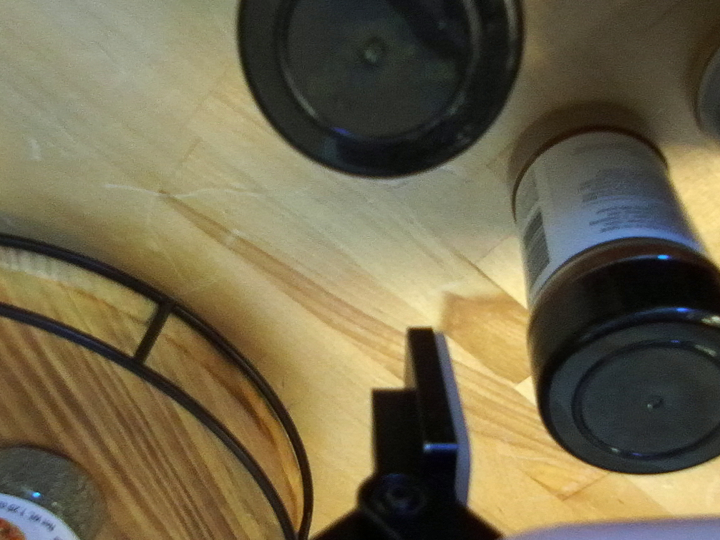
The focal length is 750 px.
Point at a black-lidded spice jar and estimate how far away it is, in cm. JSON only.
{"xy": [648, 352], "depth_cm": 13.9}
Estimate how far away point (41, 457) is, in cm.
29.7
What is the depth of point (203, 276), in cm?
27.7
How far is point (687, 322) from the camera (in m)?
0.135
